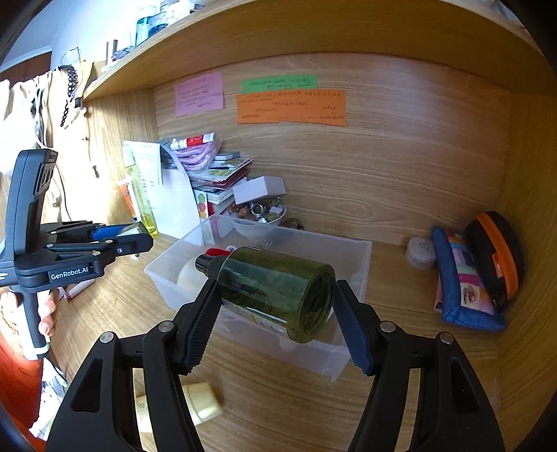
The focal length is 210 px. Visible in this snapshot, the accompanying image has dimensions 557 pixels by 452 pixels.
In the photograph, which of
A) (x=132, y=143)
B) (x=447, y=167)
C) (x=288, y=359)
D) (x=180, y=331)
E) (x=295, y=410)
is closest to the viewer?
(x=180, y=331)

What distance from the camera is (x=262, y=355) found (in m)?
0.213

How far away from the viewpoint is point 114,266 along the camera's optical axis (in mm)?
346

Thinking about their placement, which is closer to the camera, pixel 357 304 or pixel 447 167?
pixel 357 304

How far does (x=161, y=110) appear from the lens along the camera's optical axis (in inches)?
16.84

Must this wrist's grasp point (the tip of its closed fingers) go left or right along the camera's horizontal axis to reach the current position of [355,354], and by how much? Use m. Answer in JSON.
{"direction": "right", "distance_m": 0.031}

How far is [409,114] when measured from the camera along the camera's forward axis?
25.0 centimetres

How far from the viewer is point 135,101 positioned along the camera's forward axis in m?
0.369

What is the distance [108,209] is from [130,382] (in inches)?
19.12

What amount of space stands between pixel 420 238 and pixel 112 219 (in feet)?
2.164

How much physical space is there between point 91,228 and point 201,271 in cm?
14.8

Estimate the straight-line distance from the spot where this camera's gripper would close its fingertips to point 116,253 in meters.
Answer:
0.141

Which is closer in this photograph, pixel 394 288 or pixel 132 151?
pixel 394 288

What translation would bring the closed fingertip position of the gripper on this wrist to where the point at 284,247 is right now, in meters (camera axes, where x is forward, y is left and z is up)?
(0.191, -0.013, 0.012)

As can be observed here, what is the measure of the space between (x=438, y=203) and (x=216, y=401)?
1.391 ft

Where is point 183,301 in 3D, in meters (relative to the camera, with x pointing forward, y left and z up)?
(0.226, 0.108, -0.083)

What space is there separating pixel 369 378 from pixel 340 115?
14.54 inches

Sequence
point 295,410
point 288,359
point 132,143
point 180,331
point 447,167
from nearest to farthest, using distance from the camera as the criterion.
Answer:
1. point 180,331
2. point 295,410
3. point 288,359
4. point 447,167
5. point 132,143

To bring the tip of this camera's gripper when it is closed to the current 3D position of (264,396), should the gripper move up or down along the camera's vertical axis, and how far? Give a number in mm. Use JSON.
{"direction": "down", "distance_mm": 132}

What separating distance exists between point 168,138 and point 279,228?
397 mm

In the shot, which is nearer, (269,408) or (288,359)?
(269,408)

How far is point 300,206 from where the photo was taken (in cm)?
41.8

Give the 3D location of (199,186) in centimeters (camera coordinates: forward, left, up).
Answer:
(35.5, 13.3, 7.8)

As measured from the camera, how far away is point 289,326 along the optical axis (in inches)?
3.58

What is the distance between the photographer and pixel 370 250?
24.5 cm

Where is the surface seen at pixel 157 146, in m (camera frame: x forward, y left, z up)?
(0.263, 0.173, 0.123)

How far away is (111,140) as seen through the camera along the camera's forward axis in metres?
0.349
